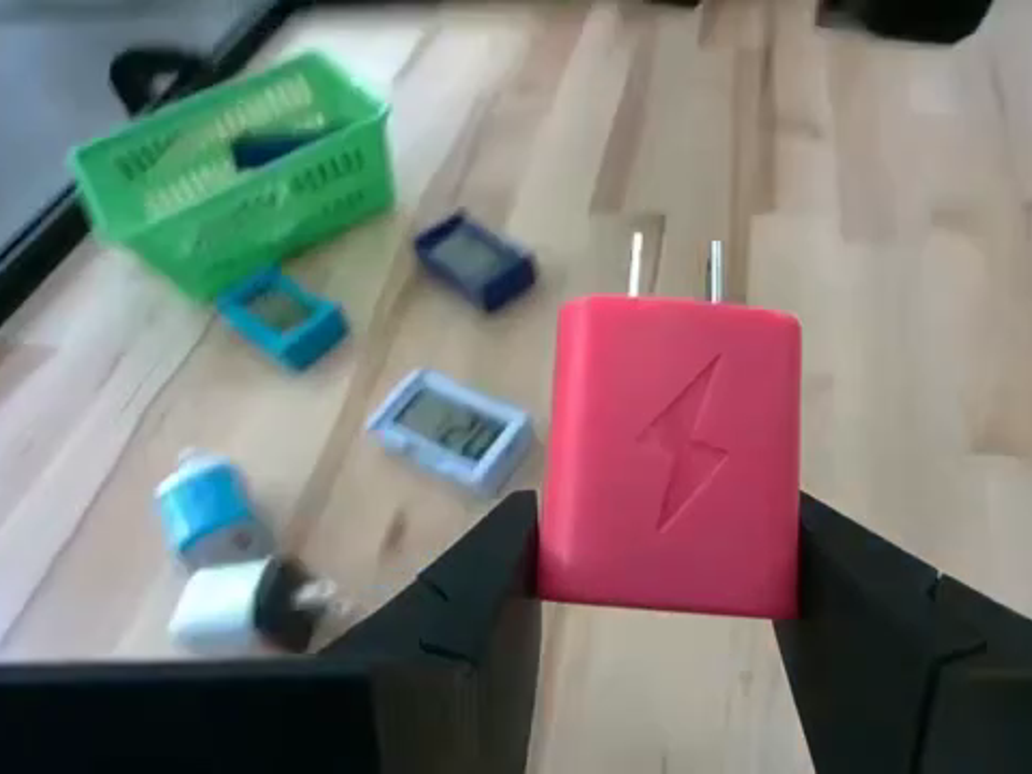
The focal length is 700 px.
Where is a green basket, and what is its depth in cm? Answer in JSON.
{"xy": [211, 222], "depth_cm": 34.4}
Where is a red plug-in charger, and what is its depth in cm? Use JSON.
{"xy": [669, 529], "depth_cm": 8.0}
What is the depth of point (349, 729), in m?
0.036
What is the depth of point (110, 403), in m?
0.327
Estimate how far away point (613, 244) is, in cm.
35.5
